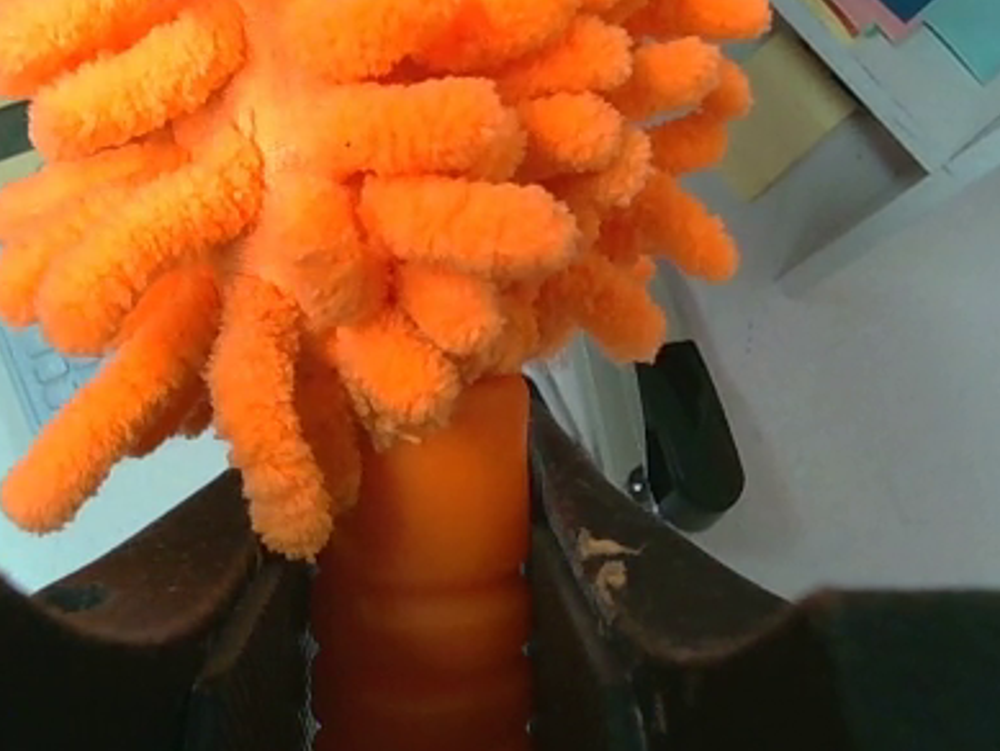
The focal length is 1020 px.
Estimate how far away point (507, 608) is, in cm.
10.1
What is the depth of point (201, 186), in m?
0.09
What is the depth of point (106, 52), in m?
0.09
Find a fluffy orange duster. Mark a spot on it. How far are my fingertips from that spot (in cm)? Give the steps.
Where the fingertips would meet: at (426, 415), depth ≈ 14.9 cm
Fluffy orange duster: at (368, 9), depth ≈ 8.1 cm
Ahead = object depth - fingertip depth = 8.1 - 14.9 = -6.8 cm
Right of the fingertips ≈ -0.4 cm
Down from the fingertips ≈ -4.0 cm
Straight-line distance = √(ahead² + right² + down²) = √((-6.8)² + (-0.4)² + (-4.0)²) = 7.9 cm
